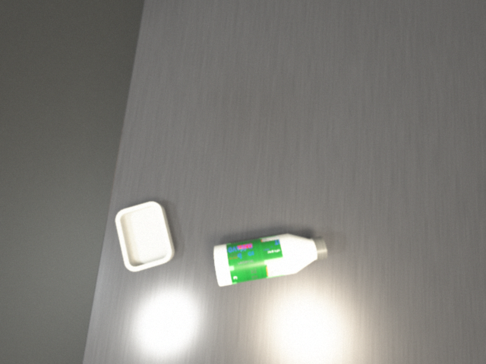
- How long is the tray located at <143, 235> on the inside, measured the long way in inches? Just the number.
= 2.9
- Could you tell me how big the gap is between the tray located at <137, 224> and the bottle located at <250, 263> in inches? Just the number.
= 2.3
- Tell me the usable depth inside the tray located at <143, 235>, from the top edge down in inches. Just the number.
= 0.5
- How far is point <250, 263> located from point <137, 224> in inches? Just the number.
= 6.6
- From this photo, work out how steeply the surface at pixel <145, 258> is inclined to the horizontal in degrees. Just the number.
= 0
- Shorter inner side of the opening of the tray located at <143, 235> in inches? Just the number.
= 2.0
